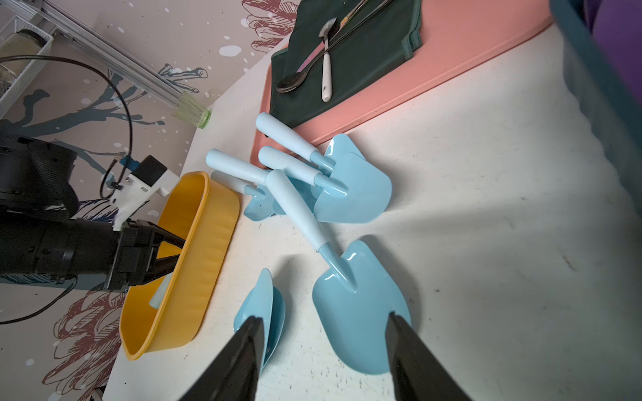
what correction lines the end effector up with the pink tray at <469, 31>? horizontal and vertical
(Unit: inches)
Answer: 5.3in to the right and 4.9in up
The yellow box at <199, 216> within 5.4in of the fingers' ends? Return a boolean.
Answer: False
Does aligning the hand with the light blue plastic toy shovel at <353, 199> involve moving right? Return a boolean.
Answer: True
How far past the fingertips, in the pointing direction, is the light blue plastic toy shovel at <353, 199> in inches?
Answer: 5.2in
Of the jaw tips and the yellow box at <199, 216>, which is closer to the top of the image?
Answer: The yellow box at <199, 216>
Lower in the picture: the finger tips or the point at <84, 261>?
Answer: The finger tips
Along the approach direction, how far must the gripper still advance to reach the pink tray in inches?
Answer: 7.5in
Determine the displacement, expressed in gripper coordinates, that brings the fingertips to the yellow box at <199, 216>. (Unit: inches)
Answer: 6.6in to the left, 2.7in down and 7.8in forward
